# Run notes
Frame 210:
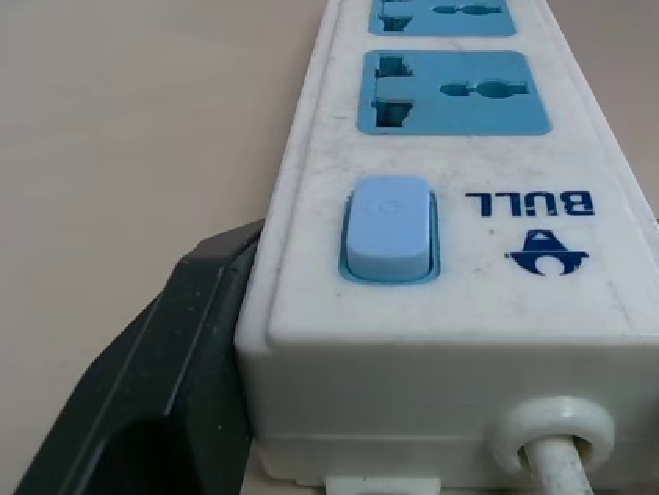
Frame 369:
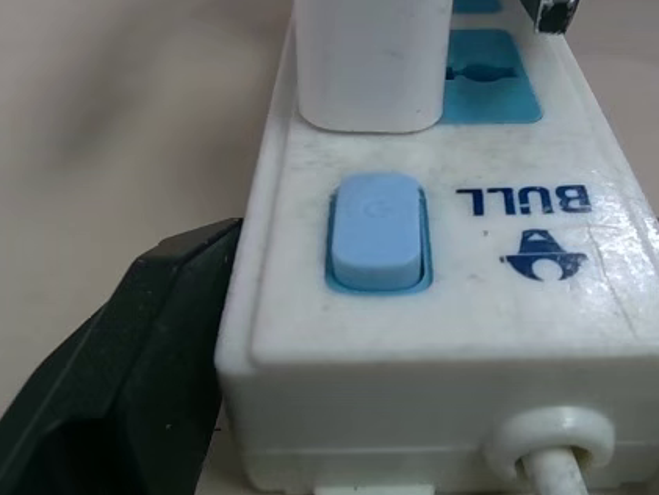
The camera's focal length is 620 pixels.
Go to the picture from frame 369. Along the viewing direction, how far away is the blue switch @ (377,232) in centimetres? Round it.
around 8cm
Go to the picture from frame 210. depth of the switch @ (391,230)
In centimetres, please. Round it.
around 8cm
